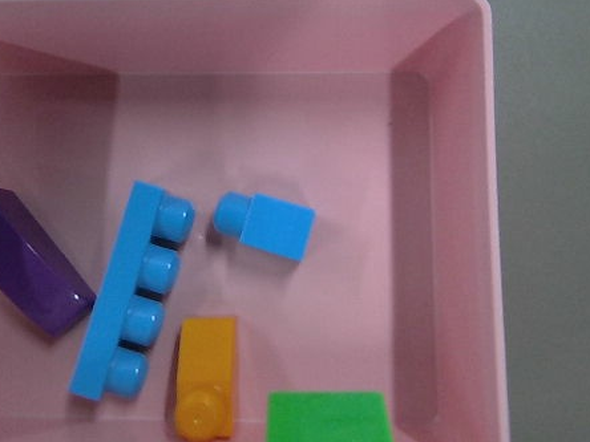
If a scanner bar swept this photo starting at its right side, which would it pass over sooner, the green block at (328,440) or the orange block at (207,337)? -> The green block.
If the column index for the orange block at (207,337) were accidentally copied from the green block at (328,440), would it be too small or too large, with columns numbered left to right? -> Too large.
